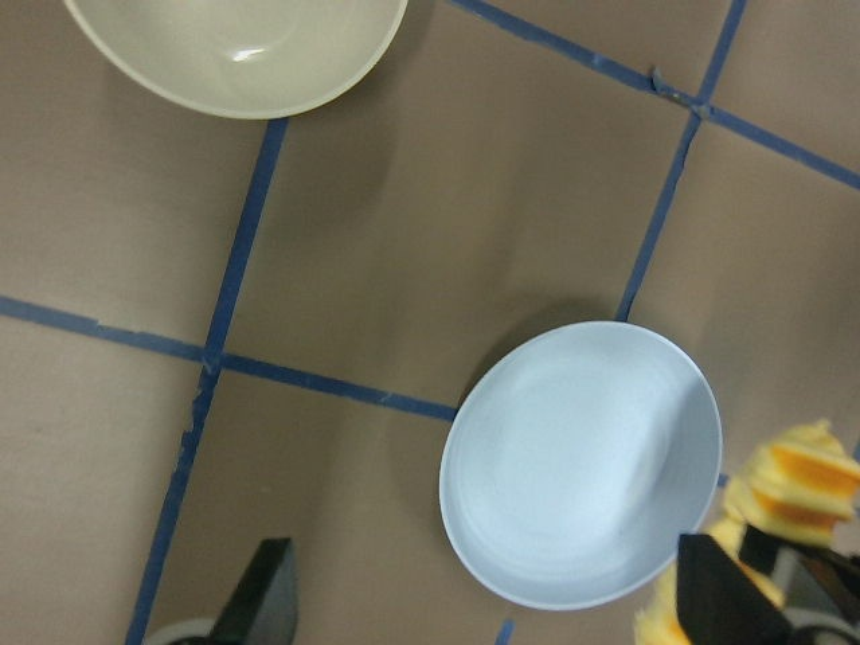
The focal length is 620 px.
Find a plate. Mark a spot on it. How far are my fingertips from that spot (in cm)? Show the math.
Where the fingertips would meet: pixel (482, 548), depth ≈ 16.0 cm
Plate: pixel (579, 470), depth ≈ 43.1 cm
Ahead = object depth - fingertip depth = 43.1 - 16.0 = 27.1 cm
Right of the fingertips ≈ 8.9 cm
Down from the fingertips ≈ 4.3 cm
Straight-line distance = sqrt(ahead^2 + right^2 + down^2) = sqrt(27.1^2 + 8.9^2 + 4.3^2) = 28.8 cm
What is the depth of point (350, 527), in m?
0.399
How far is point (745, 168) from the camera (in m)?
0.418
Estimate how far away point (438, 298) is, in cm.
38.5
